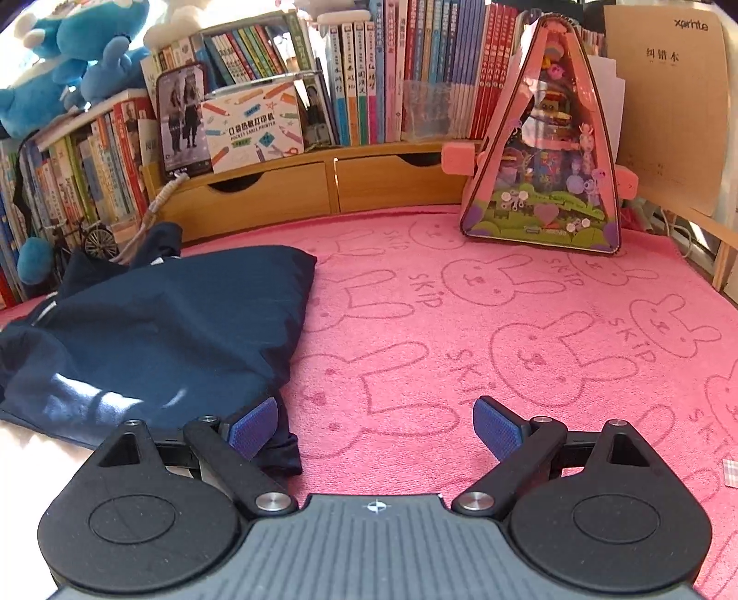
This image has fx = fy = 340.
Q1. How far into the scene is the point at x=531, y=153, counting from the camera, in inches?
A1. About 11.7 inches.

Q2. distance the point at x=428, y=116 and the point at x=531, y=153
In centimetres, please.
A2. The distance is about 16.9 centimetres.

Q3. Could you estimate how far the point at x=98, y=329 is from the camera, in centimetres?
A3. Around 22.3 centimetres.

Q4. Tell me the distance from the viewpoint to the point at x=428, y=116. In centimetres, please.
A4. Approximately 40.1 centimetres.

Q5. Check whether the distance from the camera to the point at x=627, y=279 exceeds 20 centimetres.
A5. Yes.

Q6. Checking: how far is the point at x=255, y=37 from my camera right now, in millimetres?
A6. Its depth is about 337 millimetres.

